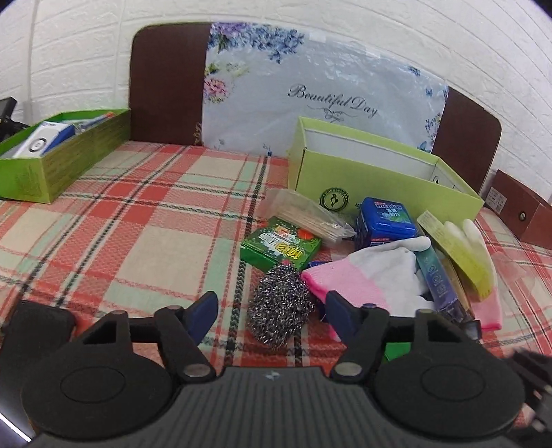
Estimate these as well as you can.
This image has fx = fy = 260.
**Question:** depth of the spot at (165, 55)
(Unit: millimeters) Number only.
**Answer:** 362

**Question:** Tell me if the spot at (309, 35) is beyond 150 millimetres from the camera. Yes or no?
**Answer:** Yes.

**Question:** For the log: distance between the spot at (227, 302) and the spot at (479, 298) (millimeters)? Number only.
**Answer:** 274

**Question:** Distance, the spot at (373, 144) to the spot at (309, 35) (millimeters)? Number only.
**Answer:** 225

**Question:** Along the viewing direction, how far away is the spot at (479, 298) (millimeters)? Number only.
**Answer:** 214

